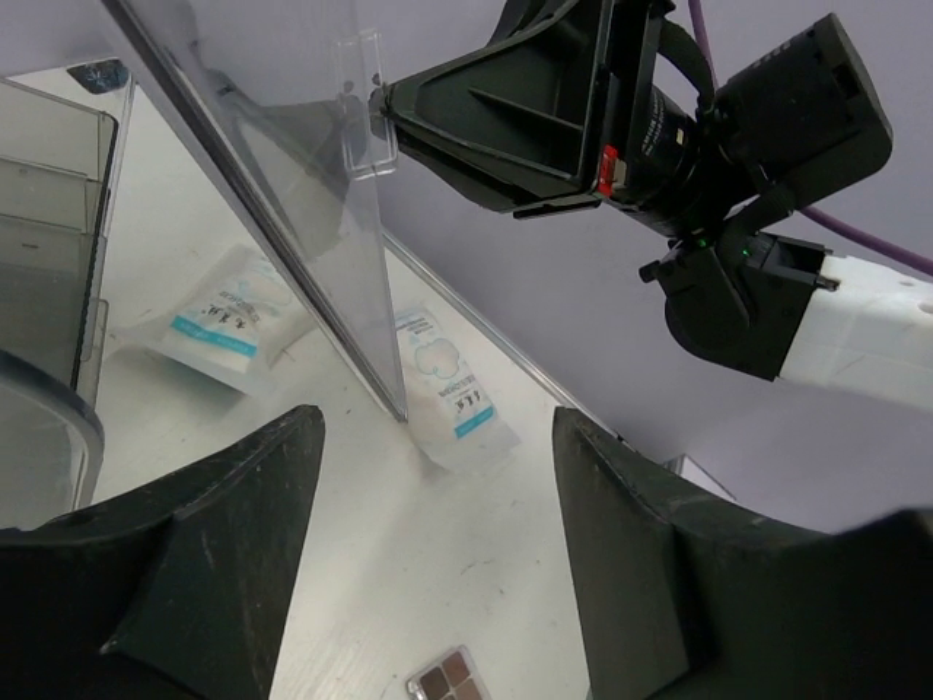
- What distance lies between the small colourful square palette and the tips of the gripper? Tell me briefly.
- The distance from the fingertips to the small colourful square palette is 13 in.
